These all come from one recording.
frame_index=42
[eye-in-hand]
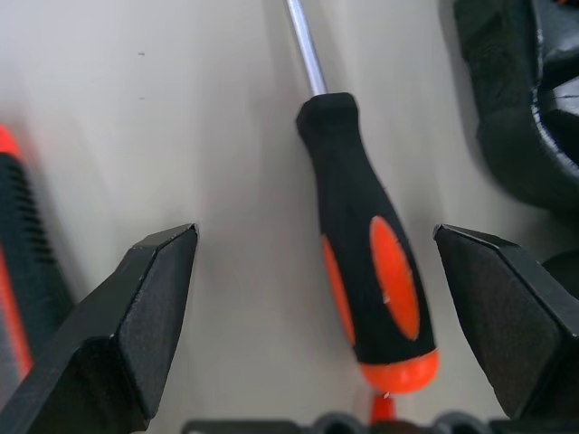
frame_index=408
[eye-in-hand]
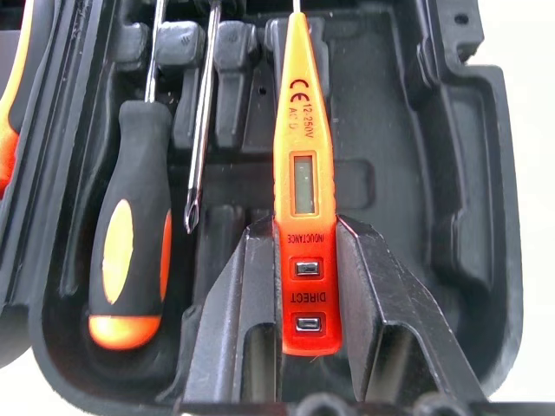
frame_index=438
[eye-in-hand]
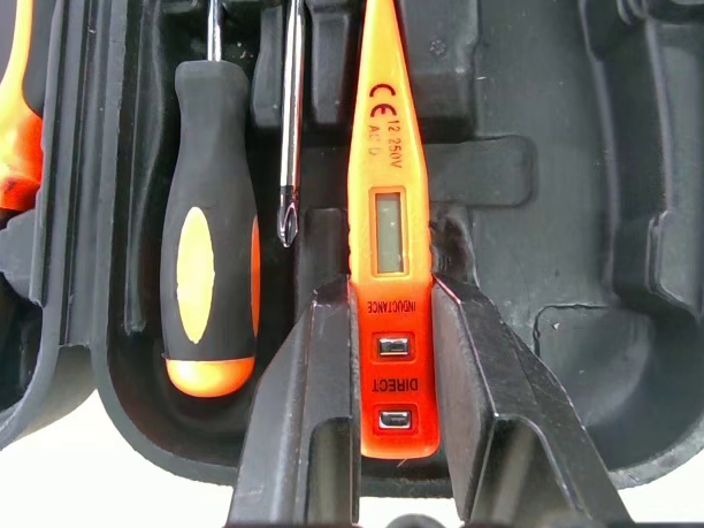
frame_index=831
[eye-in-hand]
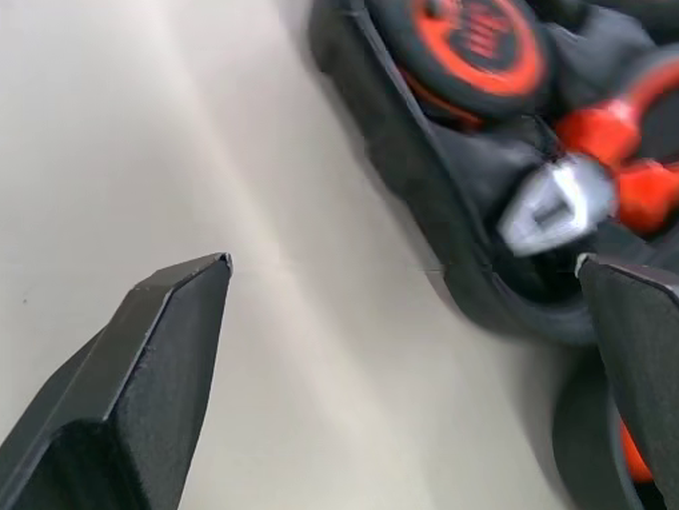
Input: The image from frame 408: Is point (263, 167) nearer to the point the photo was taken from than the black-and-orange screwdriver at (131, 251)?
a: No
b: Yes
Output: a
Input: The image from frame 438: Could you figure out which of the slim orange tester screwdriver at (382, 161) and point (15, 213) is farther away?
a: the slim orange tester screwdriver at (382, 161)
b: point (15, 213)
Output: b
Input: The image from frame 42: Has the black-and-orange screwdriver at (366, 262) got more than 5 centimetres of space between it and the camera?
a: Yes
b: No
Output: a
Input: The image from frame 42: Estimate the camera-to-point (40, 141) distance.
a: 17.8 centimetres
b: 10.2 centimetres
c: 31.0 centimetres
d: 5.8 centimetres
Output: b
